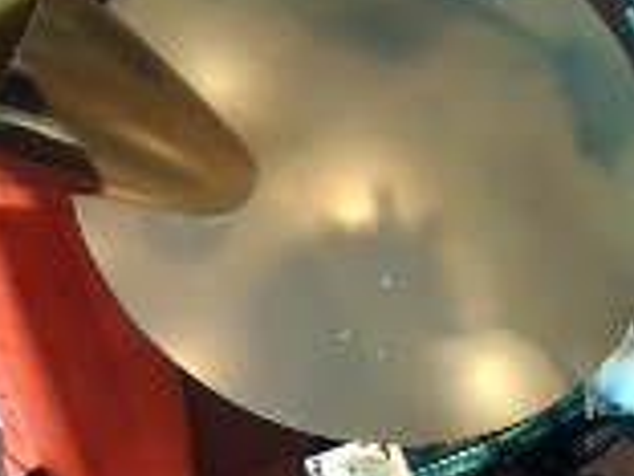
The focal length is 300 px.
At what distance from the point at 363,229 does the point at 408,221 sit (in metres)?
0.048

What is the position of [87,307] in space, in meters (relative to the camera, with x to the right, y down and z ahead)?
(-0.637, 0.165, 0.683)

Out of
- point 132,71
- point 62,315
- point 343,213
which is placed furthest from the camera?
point 62,315

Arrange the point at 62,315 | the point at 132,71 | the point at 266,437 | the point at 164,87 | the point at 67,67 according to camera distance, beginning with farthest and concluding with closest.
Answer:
the point at 266,437, the point at 62,315, the point at 164,87, the point at 132,71, the point at 67,67

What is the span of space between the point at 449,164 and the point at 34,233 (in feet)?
3.148

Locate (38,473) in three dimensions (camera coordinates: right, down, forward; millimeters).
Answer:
(-726, 587, 418)

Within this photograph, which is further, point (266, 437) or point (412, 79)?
point (266, 437)

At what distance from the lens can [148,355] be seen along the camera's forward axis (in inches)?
32.49

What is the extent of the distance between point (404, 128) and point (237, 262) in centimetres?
23.5

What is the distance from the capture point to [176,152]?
19.3 centimetres

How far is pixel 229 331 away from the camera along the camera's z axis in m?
0.326

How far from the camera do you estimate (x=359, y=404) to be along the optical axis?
0.312 metres

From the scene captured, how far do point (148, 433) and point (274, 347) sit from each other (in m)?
0.745

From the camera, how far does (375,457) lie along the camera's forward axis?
0.356 meters

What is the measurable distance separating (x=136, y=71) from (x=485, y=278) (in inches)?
13.89

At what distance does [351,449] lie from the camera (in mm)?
360

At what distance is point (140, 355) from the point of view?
789 mm

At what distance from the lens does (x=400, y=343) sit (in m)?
0.316

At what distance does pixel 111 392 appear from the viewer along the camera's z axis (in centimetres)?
61.9

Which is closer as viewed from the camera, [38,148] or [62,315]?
[38,148]

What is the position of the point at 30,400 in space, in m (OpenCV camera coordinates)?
(-0.682, 0.354, 0.449)

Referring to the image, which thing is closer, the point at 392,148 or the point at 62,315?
the point at 392,148

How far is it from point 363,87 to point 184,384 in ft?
3.803
